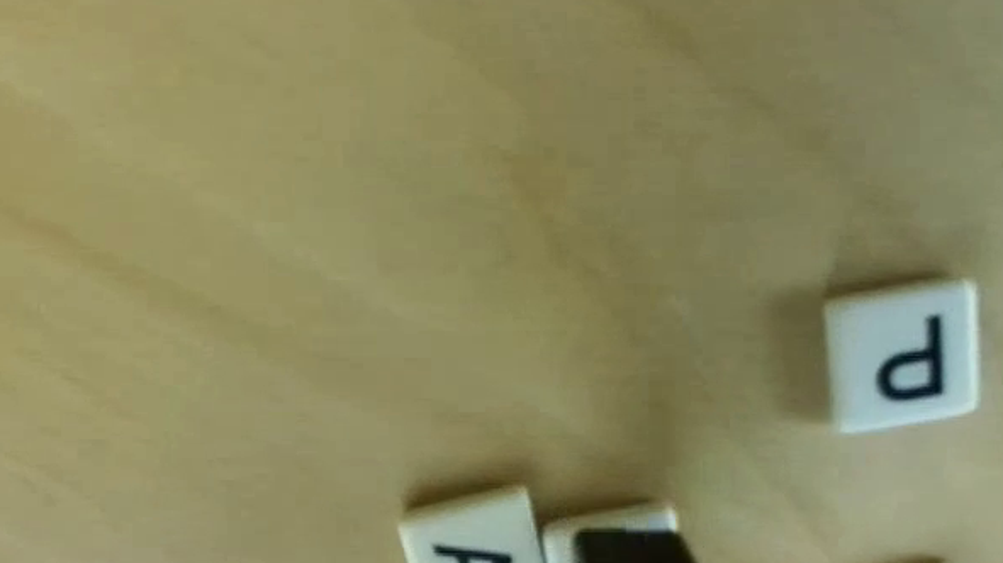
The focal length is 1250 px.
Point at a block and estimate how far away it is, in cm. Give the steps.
Position in the image: (898, 328)
Edges: (829, 364), (977, 347)
Size in pixels = sqrt((977 - 829)^2 + (364 - 347)^2) = 149 px
Real size: about 1.9 cm
Distance = focal length * real size / size in pixels = 1250 * 1.9 / 149 = 15.9 cm
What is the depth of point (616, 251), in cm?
16.3
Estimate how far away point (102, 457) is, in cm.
17.7
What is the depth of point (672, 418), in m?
0.172
